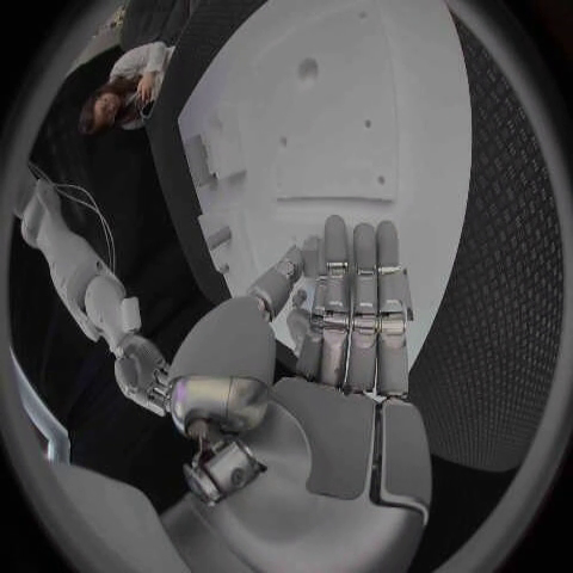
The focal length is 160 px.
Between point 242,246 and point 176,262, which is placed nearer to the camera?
point 242,246

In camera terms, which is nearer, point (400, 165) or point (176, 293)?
point (400, 165)

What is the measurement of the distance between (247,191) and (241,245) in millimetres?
63

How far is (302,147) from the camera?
0.11 m

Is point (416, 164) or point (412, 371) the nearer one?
point (416, 164)

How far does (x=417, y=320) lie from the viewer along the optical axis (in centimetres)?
11.6

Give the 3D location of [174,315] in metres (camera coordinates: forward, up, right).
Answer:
(1.172, -0.189, -0.962)

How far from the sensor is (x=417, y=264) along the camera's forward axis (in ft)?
0.32

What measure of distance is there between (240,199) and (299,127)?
0.11m

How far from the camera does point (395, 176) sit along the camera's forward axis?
0.261 ft

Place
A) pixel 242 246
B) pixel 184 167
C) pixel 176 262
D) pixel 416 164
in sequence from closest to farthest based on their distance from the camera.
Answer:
pixel 416 164, pixel 242 246, pixel 184 167, pixel 176 262

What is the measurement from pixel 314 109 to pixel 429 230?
0.347 feet

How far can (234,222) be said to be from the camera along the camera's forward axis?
20.4 cm

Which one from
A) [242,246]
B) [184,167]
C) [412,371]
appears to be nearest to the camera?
[412,371]

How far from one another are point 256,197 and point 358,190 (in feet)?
0.38

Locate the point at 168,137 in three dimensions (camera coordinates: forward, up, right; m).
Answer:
(0.246, 0.272, -0.270)

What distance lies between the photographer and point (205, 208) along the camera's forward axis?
0.838ft

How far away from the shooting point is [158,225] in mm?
794

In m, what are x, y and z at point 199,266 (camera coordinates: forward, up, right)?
(0.450, 0.051, -0.269)

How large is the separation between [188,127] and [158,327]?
4.399 feet

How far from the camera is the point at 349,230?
0.12 meters

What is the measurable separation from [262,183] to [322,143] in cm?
7.9

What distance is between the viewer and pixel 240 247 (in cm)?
22.2
